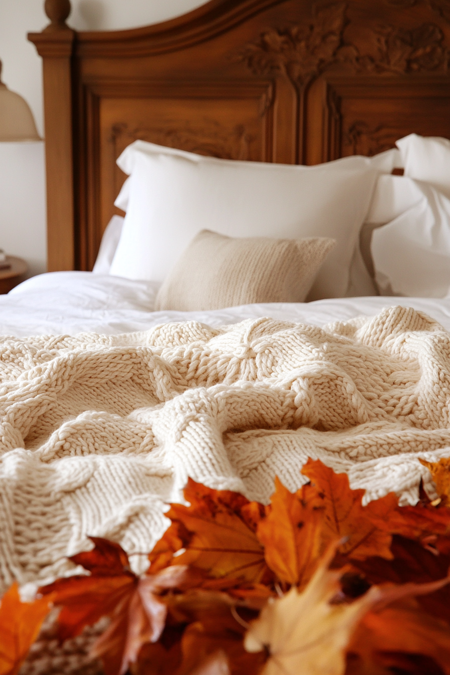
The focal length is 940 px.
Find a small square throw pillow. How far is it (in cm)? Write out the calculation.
Location: (242, 271)
Opposite edges: (161, 286), (334, 245)
Apparent span = sqrt((334 - 161)^2 + (286 - 245)^2) = 178 px
Physical span ≈ 39.3 cm
Depth = focal length * physical span / apparent span = 940 * 39.3 / 178 = 207.5 cm
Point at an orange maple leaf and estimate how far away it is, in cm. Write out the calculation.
Location: (213, 535)
Opposite edges: (166, 515), (263, 550)
Apparent span = sqrt((263 - 166)^2 + (550 - 515)^2) = 103 px
Physical span ≈ 11.5 cm
Depth = focal length * physical span / apparent span = 940 * 11.5 / 103 = 105.0 cm
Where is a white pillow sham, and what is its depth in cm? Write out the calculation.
Location: (239, 208)
Opposite edges: (122, 206), (369, 202)
Apparent span = sqrt((369 - 122)^2 + (206 - 202)^2) = 247 px
Physical span ≈ 61.7 cm
Depth = focal length * physical span / apparent span = 940 * 61.7 / 247 = 234.8 cm
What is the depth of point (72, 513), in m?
1.163
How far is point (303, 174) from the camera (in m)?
2.364
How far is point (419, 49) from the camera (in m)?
2.447
